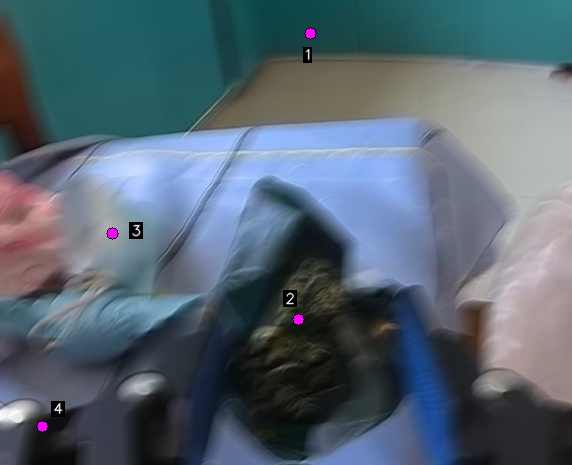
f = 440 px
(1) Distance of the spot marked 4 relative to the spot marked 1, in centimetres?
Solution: ~178.2 cm
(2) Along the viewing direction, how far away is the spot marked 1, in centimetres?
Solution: ~164.0 cm
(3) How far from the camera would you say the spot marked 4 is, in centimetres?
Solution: ~7.1 cm
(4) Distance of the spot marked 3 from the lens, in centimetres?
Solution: ~22.2 cm
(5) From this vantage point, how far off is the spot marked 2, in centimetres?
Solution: ~11.0 cm
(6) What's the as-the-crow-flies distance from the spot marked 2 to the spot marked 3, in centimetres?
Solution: ~14.8 cm
